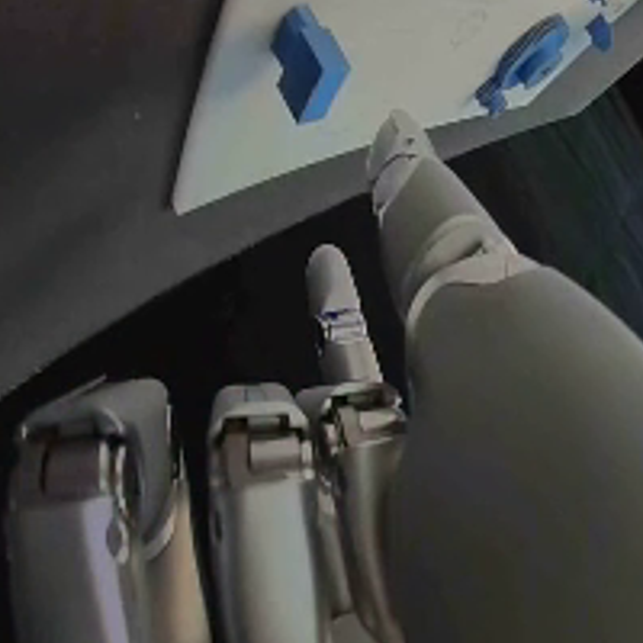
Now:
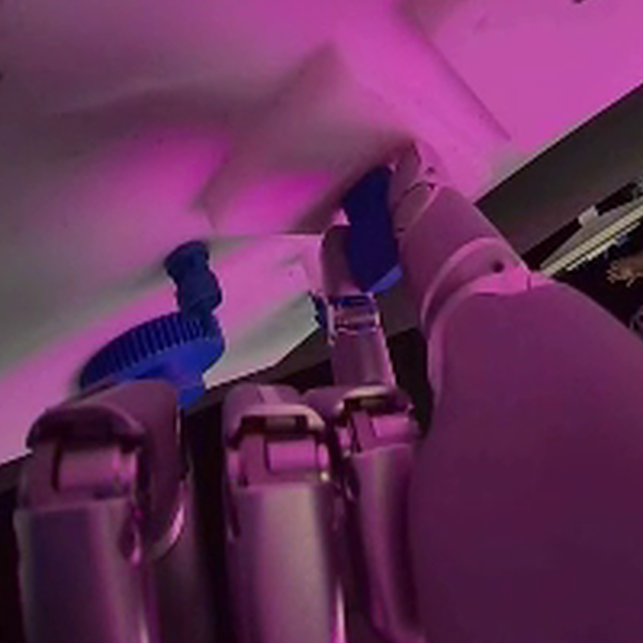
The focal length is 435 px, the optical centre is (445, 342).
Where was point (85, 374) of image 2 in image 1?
[499, 63]
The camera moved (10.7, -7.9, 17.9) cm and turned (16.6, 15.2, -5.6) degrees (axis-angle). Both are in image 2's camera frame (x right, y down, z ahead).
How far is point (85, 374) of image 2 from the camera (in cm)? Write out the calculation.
Match in image 1: (499, 63)
Lens distortion: too large to triangulate
Estimated depth: about 13.3 cm
